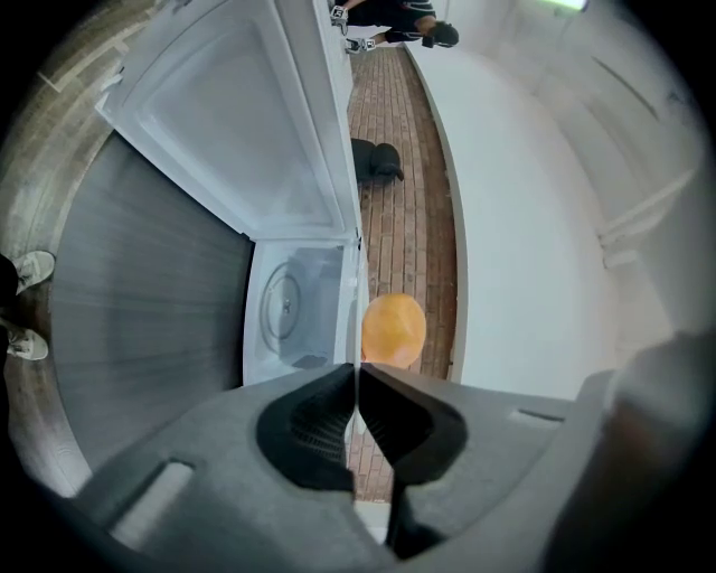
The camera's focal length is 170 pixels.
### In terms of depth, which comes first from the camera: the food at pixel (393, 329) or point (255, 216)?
That's the food at pixel (393, 329).

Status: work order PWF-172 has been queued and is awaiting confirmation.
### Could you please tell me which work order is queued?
Work order PWF-172

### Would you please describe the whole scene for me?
A fisheye view looks past a grey gripper with black fingertips towards a rounded orange-yellow object and a dark object on a brown surface. Beside them is a white, box-like appliance with its door open and a round plate-like shape inside. Part of a person in dark clothing is visible at the top, and a pair of light-coloured shoes can be seen at the left.

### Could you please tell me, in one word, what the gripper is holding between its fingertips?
Nothing

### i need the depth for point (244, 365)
The depth is 30.5 cm.

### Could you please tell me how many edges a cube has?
A cube has twelve edges.

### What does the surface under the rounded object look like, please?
It is a brown surface with a brick-like or plank-like pattern.

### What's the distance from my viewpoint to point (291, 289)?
Roughly 39.7 cm from the viewpoint.

